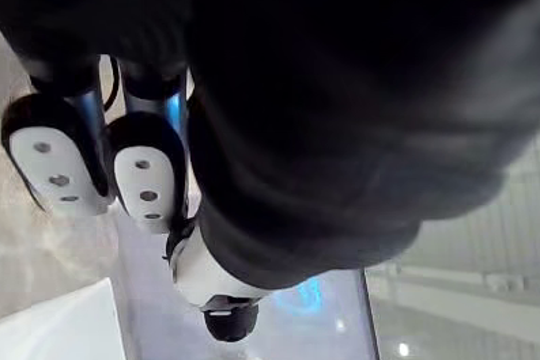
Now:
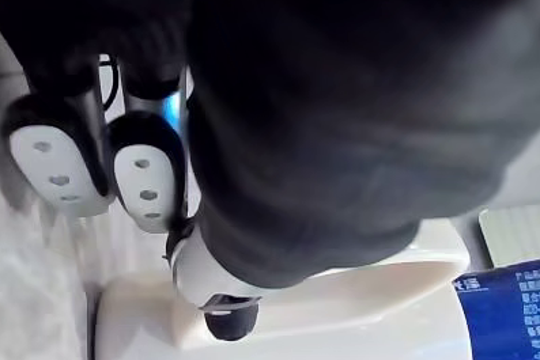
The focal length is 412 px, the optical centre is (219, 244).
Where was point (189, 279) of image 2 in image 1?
on the gripper
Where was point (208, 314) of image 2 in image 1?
on the gripper
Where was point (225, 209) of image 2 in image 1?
on the gripper
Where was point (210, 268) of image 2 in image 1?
on the gripper
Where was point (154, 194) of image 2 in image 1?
on the gripper
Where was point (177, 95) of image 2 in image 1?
on the gripper
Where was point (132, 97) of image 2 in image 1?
on the gripper
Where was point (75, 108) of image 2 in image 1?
on the gripper
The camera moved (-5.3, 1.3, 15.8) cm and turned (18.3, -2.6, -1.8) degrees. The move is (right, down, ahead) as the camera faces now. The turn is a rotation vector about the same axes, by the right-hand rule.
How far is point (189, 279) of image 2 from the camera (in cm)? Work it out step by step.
Same point in image 1: it moves with the camera, so can't triangulate
Depth ≈ 12.1 cm
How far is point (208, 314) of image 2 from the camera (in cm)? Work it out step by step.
Same point in image 1: it moves with the camera, so can't triangulate
Depth ≈ 13.8 cm
